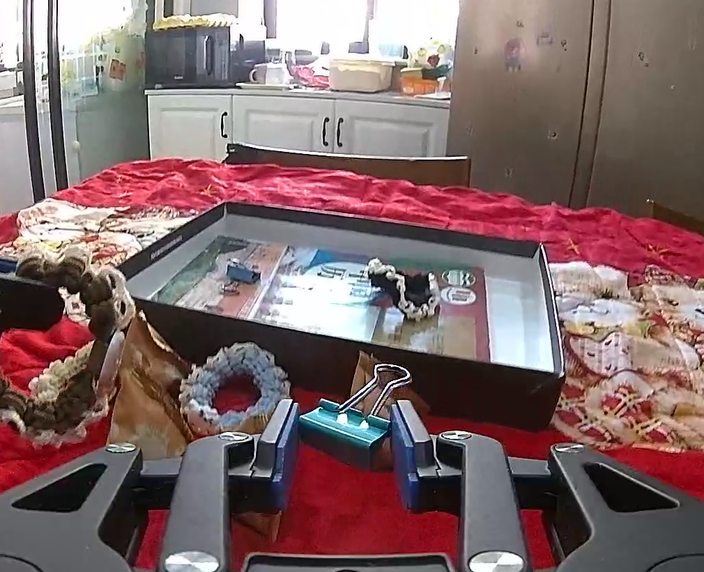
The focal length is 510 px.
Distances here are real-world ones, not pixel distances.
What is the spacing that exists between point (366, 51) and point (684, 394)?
7.104ft

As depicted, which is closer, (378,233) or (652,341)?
(652,341)

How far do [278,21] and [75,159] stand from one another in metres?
1.169

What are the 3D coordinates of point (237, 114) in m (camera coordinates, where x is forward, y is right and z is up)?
(2.030, -0.471, 0.707)

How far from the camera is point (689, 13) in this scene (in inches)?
43.93

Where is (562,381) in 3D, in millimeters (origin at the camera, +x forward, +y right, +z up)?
(269, 117, -53)

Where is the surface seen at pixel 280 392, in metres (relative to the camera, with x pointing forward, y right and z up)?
(0.296, -0.041, -0.062)

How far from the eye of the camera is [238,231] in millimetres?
522

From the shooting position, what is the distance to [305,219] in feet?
1.665

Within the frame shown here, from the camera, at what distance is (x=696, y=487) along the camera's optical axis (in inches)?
9.15

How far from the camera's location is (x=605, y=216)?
0.674 m

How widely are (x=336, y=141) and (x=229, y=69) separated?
570mm

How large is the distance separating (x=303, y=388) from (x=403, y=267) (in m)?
0.192

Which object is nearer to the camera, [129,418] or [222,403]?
[129,418]

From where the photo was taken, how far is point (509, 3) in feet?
4.192

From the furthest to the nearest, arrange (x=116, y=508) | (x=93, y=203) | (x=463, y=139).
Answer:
(x=463, y=139), (x=93, y=203), (x=116, y=508)

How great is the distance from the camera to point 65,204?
24.60 inches

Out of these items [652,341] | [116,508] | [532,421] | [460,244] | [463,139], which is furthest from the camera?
[463,139]

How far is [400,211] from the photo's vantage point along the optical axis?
2.038 feet

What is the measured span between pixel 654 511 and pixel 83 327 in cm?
39.2

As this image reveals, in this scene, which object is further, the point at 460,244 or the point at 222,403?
the point at 460,244

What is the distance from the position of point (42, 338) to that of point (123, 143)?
7.146ft

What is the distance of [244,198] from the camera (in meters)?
0.653
